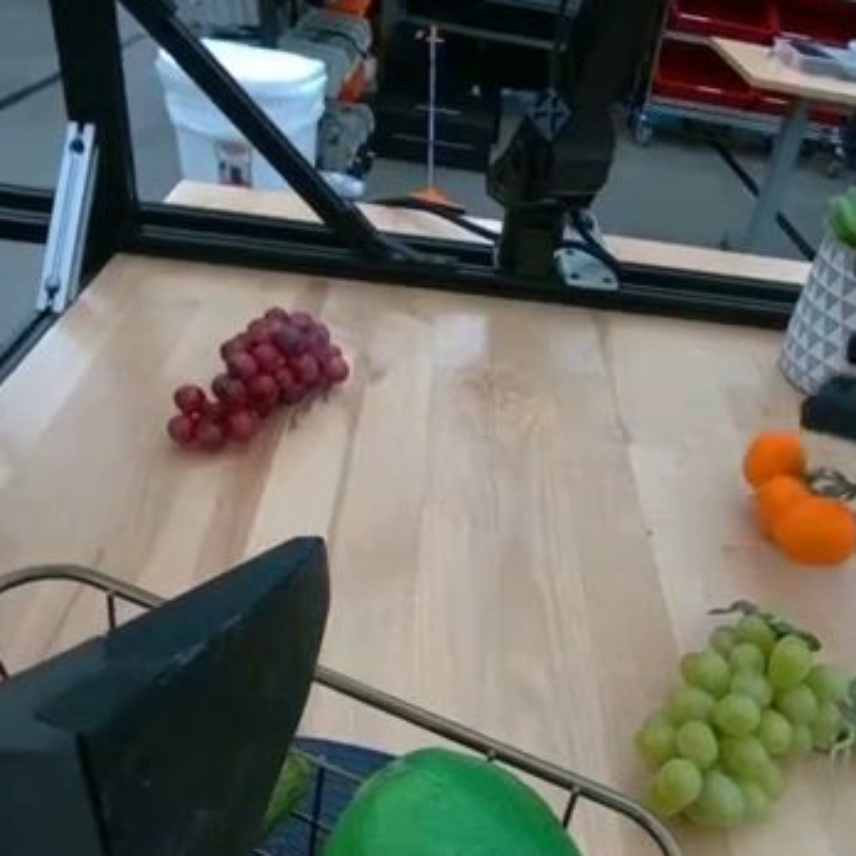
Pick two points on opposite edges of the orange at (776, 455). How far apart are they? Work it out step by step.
True size ≈ 3.8 cm
Endpoints: (744, 463), (801, 450)
Size in pixels = √((801 - 744)² + (463 - 450)²) = 58 px
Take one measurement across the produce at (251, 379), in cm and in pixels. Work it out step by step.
True size ≈ 12.6 cm
Endpoints: (168, 430), (328, 333)
Size in pixels = √((328 - 168)² + (430 - 333)²) = 187 px
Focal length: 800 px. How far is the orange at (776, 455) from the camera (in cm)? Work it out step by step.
Depth = focal length × true size / size in pixels = 800 × 3.8 / 58 = 52.4 cm
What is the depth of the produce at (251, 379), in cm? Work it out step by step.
Depth = focal length × true size / size in pixels = 800 × 12.6 / 187 = 53.9 cm
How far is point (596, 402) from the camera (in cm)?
60.8
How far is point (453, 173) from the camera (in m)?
3.423
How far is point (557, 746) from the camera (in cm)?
36.5
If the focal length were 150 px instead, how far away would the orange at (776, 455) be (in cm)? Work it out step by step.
Depth = focal length × true size / size in pixels = 150 × 3.8 / 58 = 9.8 cm
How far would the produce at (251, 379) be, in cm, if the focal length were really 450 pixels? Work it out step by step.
Depth = focal length × true size / size in pixels = 450 × 12.6 / 187 = 30.3 cm
